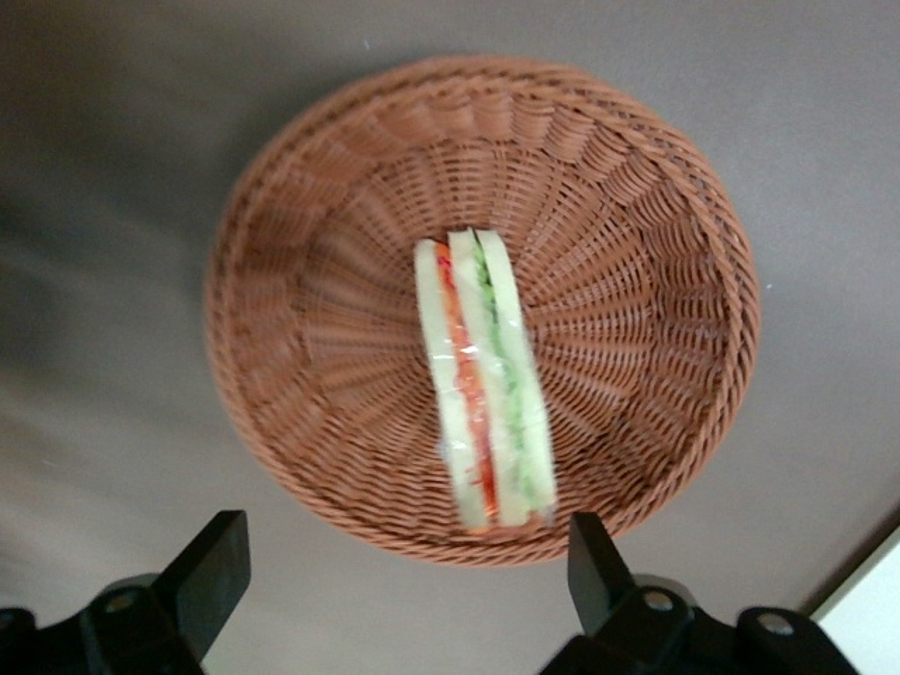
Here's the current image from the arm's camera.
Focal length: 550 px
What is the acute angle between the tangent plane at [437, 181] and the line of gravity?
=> 80 deg
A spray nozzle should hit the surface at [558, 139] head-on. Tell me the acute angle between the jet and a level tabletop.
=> 31 deg
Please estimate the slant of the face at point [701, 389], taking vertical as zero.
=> 25 deg
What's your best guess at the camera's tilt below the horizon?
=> 67 deg
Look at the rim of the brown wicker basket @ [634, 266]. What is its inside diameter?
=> 270 mm
